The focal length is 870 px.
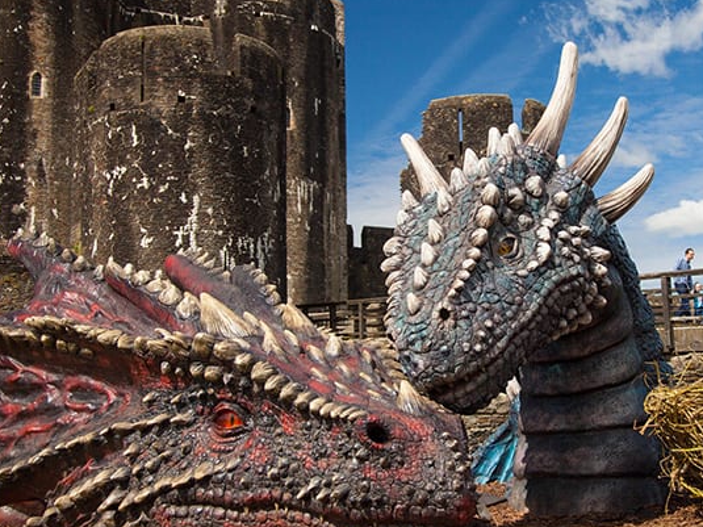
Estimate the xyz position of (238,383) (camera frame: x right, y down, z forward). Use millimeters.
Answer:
(-463, 494, 3639)

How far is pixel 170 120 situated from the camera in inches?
672

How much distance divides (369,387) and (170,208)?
45.4ft

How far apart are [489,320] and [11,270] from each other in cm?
1236

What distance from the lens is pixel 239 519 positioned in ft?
11.5

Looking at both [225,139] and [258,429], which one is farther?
[225,139]

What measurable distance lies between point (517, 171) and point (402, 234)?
0.60 meters

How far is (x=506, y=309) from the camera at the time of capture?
354cm

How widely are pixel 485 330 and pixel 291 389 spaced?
2.66 feet

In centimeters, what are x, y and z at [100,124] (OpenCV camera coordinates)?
(-495, -276, 1766)

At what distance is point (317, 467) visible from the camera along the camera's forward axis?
3.36 metres

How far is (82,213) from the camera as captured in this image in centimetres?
1852

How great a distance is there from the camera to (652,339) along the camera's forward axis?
4329mm

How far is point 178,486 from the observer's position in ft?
11.8

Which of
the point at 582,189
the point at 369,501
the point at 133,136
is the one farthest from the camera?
the point at 133,136

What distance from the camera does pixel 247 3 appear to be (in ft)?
78.1

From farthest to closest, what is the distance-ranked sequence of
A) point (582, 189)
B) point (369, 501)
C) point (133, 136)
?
point (133, 136) → point (582, 189) → point (369, 501)

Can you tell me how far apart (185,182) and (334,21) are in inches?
442

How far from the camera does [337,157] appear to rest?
25671 mm

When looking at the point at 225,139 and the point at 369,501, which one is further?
the point at 225,139

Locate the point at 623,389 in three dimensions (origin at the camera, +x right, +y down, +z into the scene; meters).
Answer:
(1.30, 0.60, 4.07)

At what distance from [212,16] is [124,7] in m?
2.36

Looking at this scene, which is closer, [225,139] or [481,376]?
[481,376]
